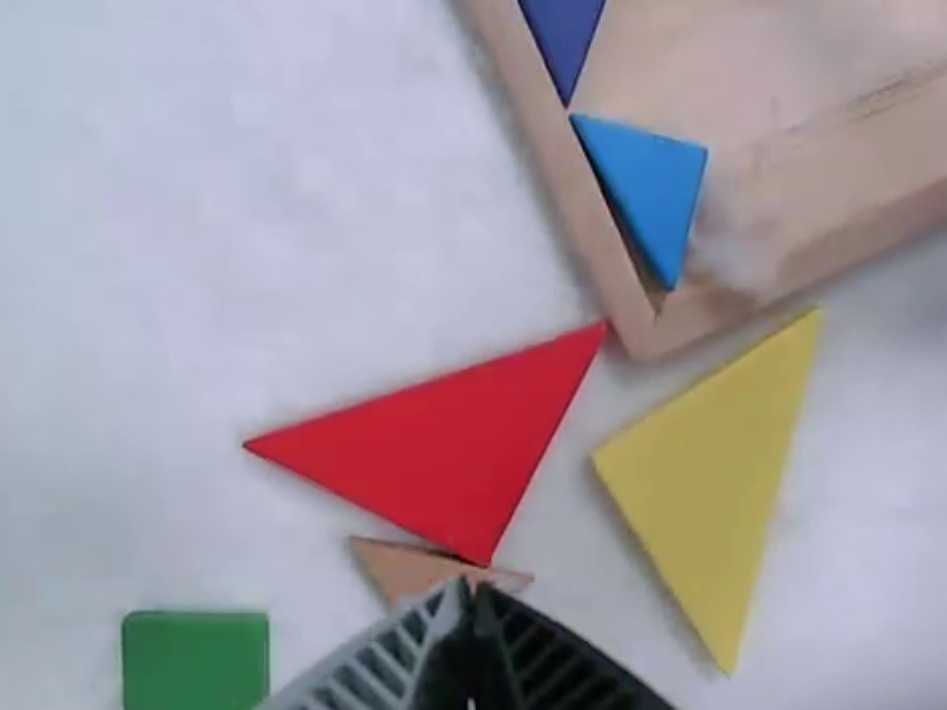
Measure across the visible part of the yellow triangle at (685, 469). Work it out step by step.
Actual size ≈ 4.8 cm
Opposite edges: (599, 447), (779, 493)
Size in the image = √((779 - 599)² + (493 - 447)²) = 186 px
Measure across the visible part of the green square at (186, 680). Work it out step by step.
Actual size ≈ 3.8 cm
Opposite edges: (121, 680), (271, 680)
Size in the image = 271 - 121 = 150 px
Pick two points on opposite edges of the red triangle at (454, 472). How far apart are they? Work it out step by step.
Actual size ≈ 4.9 cm
Opposite edges: (424, 381), (484, 563)
Size in the image = √((484 - 424)² + (563 - 381)²) = 192 px
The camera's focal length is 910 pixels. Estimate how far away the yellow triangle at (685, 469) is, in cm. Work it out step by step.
Distance from the camera = focal length · actual size / size in the image = 910 · 4.8 / 186 = 23.5 cm
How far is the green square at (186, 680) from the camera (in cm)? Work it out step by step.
Distance from the camera = focal length · actual size / size in the image = 910 · 3.8 / 150 = 23.1 cm
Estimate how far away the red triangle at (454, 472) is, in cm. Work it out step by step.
Distance from the camera = focal length · actual size / size in the image = 910 · 4.9 / 192 = 23.2 cm
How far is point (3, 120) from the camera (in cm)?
22.5
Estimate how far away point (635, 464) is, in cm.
23.1
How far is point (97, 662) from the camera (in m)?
0.242
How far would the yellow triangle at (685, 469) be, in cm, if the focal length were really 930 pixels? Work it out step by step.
Distance from the camera = focal length · actual size / size in the image = 930 · 4.8 / 186 = 24.0 cm
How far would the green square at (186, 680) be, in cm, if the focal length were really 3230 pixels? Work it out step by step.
Distance from the camera = focal length · actual size / size in the image = 3230 · 3.8 / 150 = 81.8 cm
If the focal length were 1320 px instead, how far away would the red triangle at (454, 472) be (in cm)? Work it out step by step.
Distance from the camera = focal length · actual size / size in the image = 1320 · 4.9 / 192 = 33.7 cm
